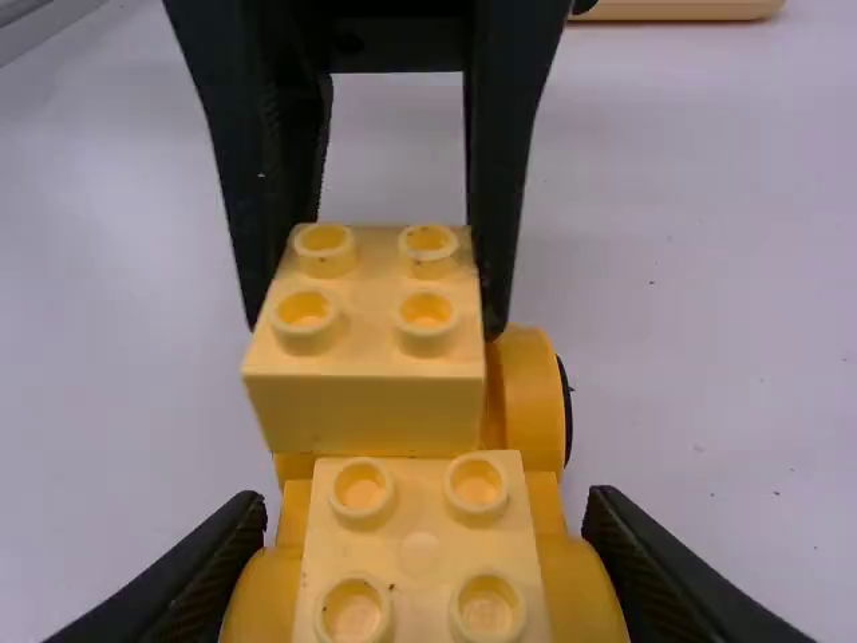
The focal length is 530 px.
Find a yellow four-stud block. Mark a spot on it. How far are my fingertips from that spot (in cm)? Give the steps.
Where the fingertips would meet: at (433, 520), depth ≈ 9.5 cm
Yellow four-stud block: at (368, 409), depth ≈ 7.4 cm
Ahead = object depth - fingertip depth = 7.4 - 9.5 = -2.1 cm
Right of the fingertips ≈ -0.9 cm
Down from the fingertips ≈ -2.3 cm
Distance = √(ahead² + right² + down²) = √((-2.1)² + (-0.9)² + (-2.3)²) = 3.2 cm
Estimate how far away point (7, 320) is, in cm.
15.8
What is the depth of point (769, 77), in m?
0.27
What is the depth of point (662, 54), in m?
0.29
